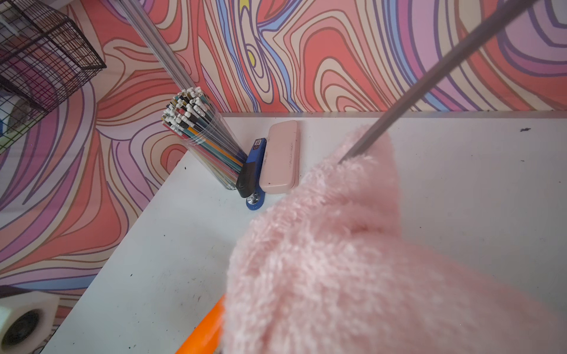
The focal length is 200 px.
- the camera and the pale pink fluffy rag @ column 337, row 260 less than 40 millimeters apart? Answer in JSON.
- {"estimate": false}
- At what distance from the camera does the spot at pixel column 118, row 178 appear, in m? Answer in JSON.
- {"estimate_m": 0.533}
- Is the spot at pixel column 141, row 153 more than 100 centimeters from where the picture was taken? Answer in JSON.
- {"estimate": false}
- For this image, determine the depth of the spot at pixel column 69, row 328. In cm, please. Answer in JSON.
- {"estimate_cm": 40.5}
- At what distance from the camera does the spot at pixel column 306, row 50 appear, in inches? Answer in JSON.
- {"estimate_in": 15.8}
